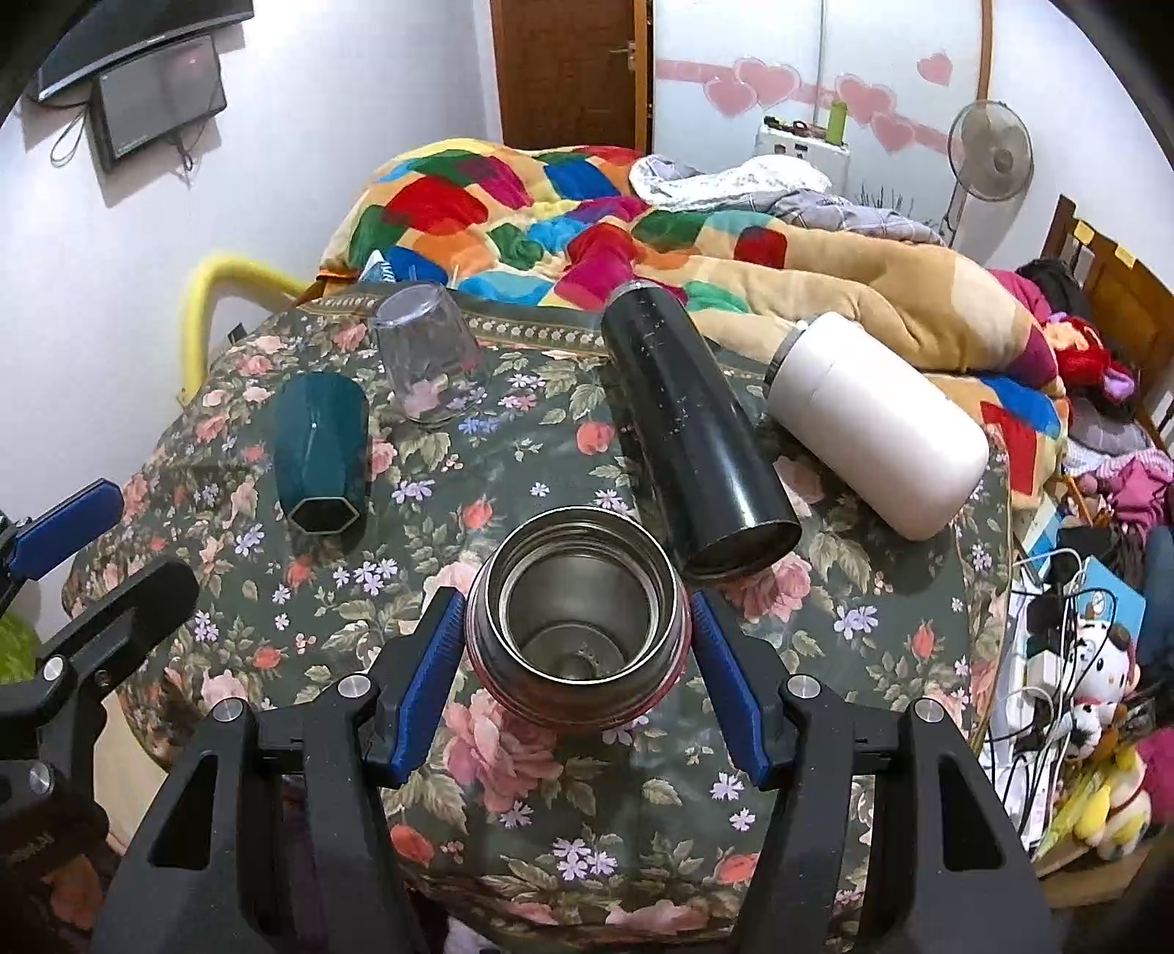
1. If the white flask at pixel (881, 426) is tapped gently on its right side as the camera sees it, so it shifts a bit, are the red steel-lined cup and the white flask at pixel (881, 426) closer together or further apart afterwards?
closer together
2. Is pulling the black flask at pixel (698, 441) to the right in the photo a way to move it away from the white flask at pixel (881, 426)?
no
